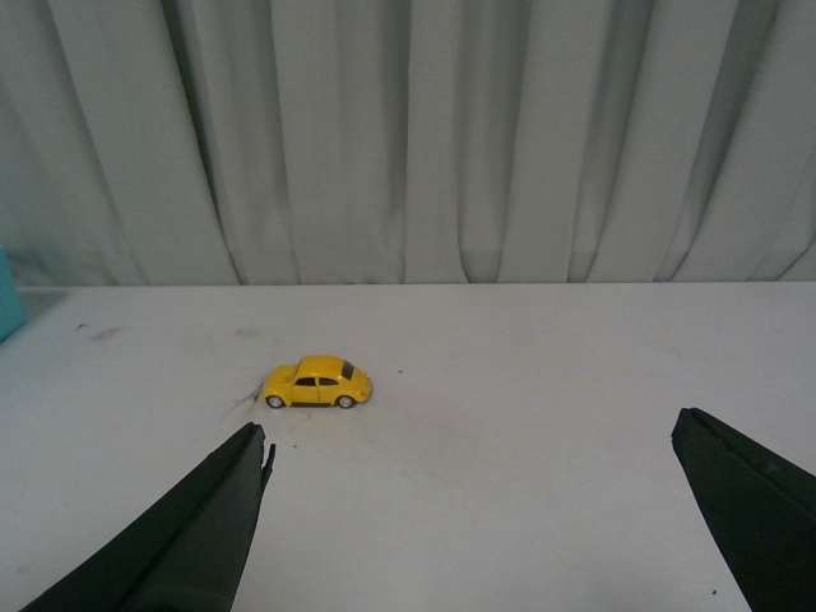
Could you tell me how far to the left or right the toy at (324, 379) is from the fingers in mm? Count right as positive. -83
Is the gripper going to be short of the toy at (324, 379) even after moving 160 millimeters in the direction it points? (Y/N) Y
